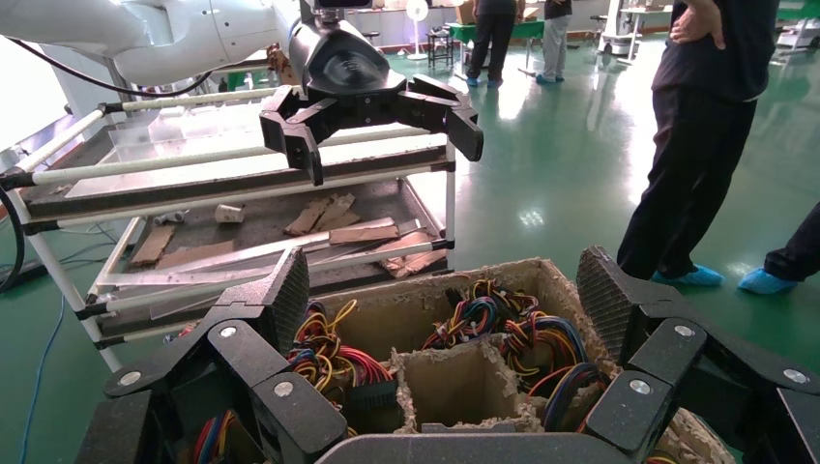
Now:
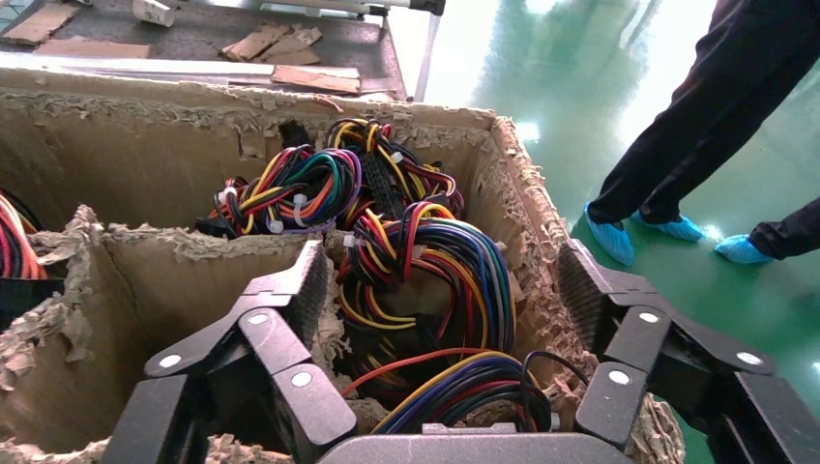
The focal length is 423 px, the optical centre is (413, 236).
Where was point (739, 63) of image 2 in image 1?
[684, 143]
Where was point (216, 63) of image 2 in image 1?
[286, 241]
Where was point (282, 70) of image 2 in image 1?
[336, 233]
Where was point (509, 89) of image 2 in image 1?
[508, 193]
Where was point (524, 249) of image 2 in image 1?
[578, 322]
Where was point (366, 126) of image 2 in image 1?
[485, 282]
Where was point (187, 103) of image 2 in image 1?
[400, 293]
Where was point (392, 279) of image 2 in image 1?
[525, 349]
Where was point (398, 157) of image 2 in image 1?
[503, 293]
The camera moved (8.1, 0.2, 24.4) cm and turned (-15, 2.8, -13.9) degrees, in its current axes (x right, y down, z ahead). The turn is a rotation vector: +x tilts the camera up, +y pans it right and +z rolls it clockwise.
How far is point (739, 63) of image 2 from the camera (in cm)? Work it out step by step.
In image 1: (684, 143)
Lens distortion: small
With the camera's turn undone = (684, 143) rotated by (15, -2.8, 13.9) degrees = (703, 95)
Shift in x = 703 - 739 = -36 px
Pixels from centre = 703 - 413 = 290 px
Depth = (focal length * move right - pixels from centre * move ahead) / shift = (423 * 8.1 - 290 * 24.4) / (-36) = (3426.3 - 7076) / (-36) = -3649.7 / (-36) = 101.4 cm
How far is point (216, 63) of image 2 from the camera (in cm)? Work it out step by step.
In image 1: (286, 241)
Lens distortion: small
With the camera's turn undone = (286, 241) rotated by (15, -2.8, 13.9) degrees = (274, 92)
Shift in x = 274 - 216 = 58 px
Pixels from centre = 274 - 413 = -139 px
Depth = (focal length * move right - pixels from centre * move ahead) / shift = (423 * 8.1 - (-139) * 24.4) / 58 = (3426.3 - (-3391.6)) / 58 = 6817.9 / 58 = 117.5 cm
